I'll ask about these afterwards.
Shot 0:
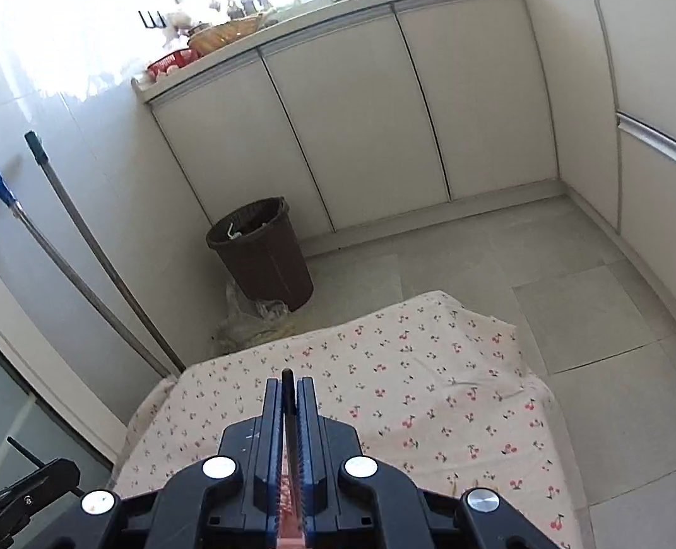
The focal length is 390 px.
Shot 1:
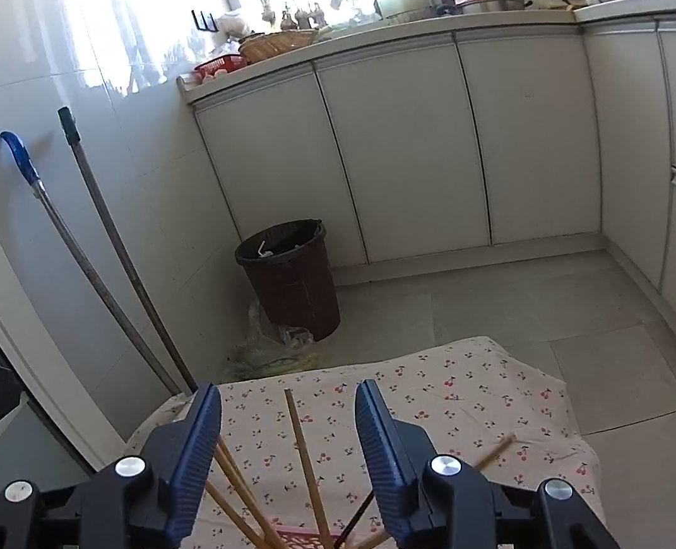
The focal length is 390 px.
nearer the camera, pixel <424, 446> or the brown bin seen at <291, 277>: Pixel <424, 446>
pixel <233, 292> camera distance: 1171 millimetres
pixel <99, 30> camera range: 678 millimetres
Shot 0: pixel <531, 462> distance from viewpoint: 343 millimetres
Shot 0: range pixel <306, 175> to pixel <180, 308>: 555 millimetres
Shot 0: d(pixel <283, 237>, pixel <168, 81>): 612 millimetres
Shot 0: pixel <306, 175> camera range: 1190 millimetres
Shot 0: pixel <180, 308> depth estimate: 1019 millimetres
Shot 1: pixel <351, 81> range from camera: 978 millimetres
